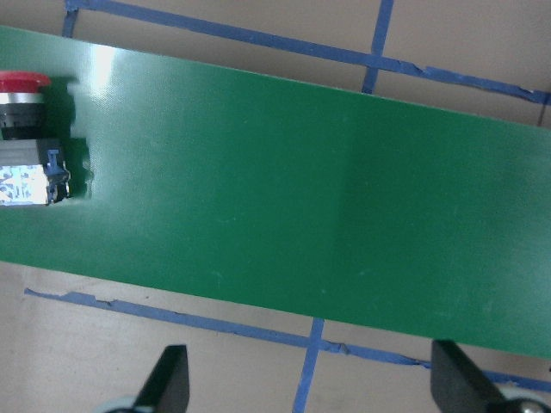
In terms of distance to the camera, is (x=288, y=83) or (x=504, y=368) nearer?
(x=288, y=83)

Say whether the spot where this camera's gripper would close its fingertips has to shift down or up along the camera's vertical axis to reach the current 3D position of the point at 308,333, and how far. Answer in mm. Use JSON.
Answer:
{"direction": "down", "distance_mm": 52}

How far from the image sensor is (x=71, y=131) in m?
0.259

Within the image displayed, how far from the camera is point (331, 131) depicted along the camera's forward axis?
258 mm

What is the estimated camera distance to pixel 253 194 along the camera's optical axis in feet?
0.862

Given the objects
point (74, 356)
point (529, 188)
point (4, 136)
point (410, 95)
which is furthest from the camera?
point (74, 356)

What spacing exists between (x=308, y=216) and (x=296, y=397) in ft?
0.607

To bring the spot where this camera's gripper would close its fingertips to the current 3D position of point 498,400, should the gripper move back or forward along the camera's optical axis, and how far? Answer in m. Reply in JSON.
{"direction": "back", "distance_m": 0.053}

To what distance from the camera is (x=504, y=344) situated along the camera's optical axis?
27.1 centimetres

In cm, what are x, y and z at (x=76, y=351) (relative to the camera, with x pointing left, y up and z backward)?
(17.5, -12.6, -34.7)

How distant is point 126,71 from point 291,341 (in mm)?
248

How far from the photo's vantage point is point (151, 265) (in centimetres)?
26.6

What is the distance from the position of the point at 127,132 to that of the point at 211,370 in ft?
0.707

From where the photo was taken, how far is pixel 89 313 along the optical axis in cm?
34.4

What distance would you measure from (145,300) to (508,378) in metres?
0.325

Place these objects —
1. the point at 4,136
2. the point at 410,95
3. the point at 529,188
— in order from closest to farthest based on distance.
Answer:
the point at 4,136 → the point at 529,188 → the point at 410,95

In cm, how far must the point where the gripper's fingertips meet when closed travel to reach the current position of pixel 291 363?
20.5

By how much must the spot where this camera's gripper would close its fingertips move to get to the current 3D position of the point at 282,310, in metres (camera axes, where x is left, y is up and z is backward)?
(0.008, -0.012, -0.108)

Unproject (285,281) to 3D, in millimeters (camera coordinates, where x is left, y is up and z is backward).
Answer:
(-5, -50, -267)

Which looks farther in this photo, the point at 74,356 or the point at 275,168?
the point at 74,356

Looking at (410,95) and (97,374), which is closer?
(410,95)

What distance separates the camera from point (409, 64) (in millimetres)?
322

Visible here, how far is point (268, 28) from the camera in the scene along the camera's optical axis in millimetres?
319

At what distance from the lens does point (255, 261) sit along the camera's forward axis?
0.266 meters

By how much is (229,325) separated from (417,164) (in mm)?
204

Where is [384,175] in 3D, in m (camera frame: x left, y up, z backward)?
(-0.070, 0.021, -0.261)

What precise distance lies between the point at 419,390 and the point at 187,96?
312mm
